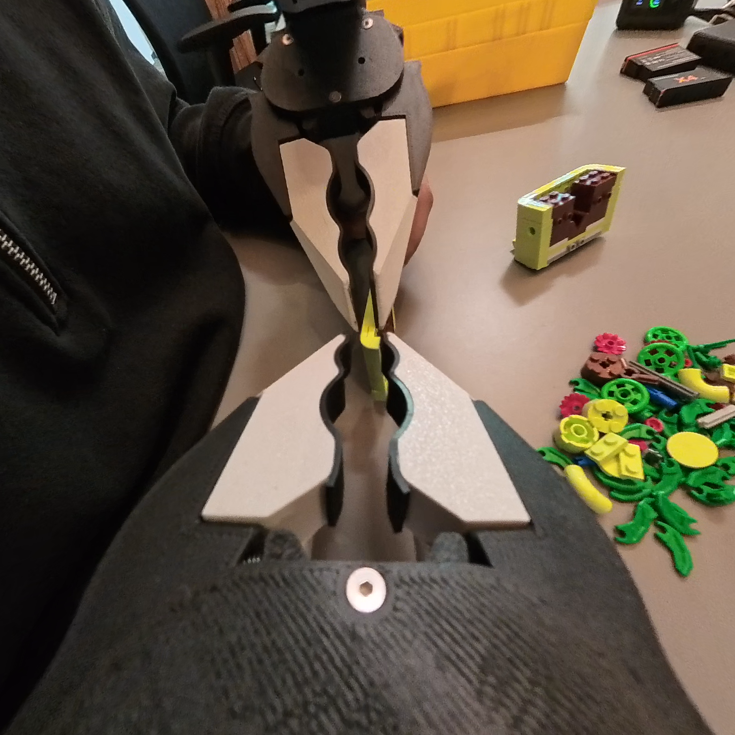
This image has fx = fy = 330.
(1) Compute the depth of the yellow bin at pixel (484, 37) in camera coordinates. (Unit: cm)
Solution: approx. 33 centimetres
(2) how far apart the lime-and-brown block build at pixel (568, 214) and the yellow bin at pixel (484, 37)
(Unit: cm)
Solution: approx. 27 centimetres
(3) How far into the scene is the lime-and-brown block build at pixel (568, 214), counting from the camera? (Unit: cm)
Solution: approx. 20 centimetres
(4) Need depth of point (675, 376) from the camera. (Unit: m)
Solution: approx. 0.17 metres
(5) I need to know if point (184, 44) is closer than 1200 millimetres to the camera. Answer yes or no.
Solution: yes
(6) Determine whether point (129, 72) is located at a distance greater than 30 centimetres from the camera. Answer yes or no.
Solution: no
